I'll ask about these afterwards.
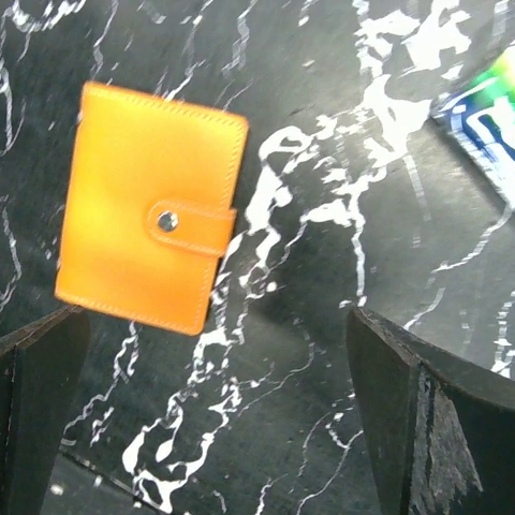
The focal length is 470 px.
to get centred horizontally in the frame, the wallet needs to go right.
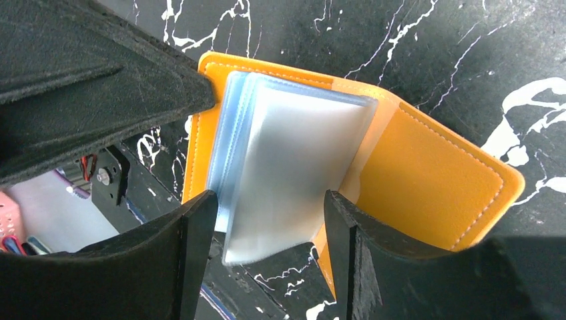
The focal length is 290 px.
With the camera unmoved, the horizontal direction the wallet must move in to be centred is left.
